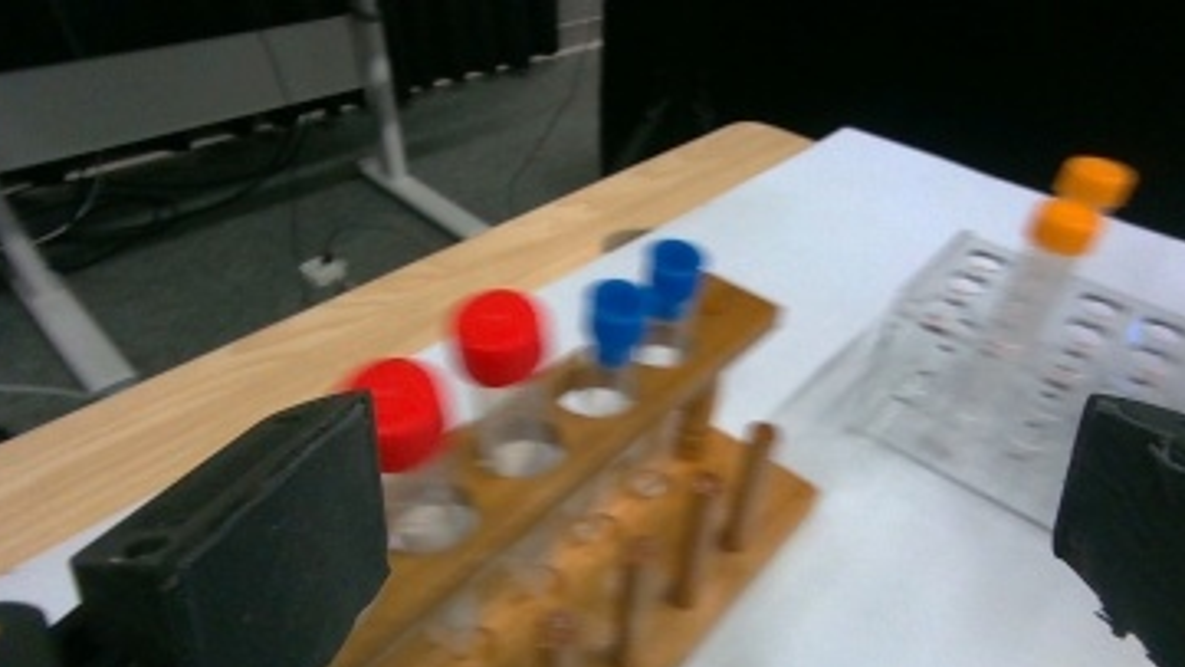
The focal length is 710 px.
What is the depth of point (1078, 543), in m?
0.084
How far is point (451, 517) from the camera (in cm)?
15.8
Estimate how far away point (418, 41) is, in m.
2.045
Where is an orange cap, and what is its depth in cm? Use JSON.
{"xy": [1094, 179], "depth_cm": 25.9}
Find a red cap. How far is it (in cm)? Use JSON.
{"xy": [497, 320], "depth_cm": 15.0}
